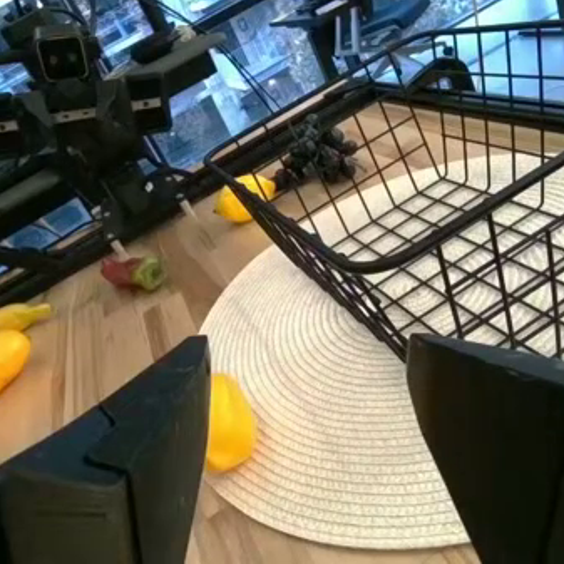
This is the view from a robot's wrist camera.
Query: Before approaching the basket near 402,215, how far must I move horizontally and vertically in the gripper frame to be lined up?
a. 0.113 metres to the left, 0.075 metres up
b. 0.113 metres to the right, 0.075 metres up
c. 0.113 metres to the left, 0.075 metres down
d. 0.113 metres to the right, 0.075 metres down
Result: d. 0.113 metres to the right, 0.075 metres down
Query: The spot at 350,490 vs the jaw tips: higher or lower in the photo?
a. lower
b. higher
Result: a. lower
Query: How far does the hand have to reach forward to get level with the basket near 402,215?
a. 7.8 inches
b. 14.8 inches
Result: b. 14.8 inches
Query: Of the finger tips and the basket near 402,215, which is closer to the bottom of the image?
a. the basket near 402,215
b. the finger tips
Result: b. the finger tips
